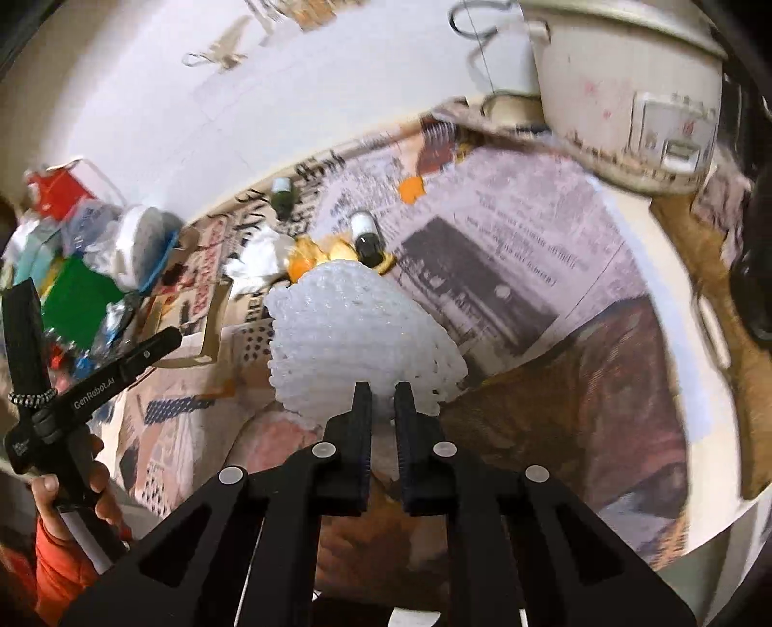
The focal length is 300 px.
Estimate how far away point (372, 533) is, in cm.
17.3
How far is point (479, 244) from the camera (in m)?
0.257
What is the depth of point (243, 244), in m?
0.443
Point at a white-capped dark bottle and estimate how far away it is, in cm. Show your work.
Position in the image: (367, 237)
Opposite edges: (352, 244), (381, 233)
Span in the image = √((381 − 352)² + (244 − 233)²) = 31 px
True span ≈ 3.2 cm
Distance from the camera = focal length × true span / span in the image = 300 × 3.2 / 31 = 31.0 cm
